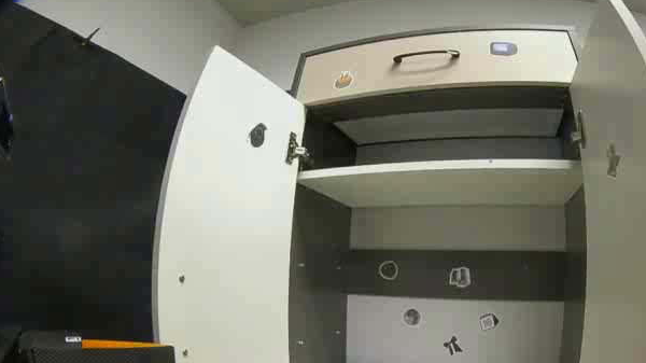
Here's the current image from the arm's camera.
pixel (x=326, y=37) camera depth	204.3 centimeters.
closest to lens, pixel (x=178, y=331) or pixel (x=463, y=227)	Pixel (x=178, y=331).
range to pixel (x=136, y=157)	101.7 centimeters.
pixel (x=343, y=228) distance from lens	80.4 centimeters.
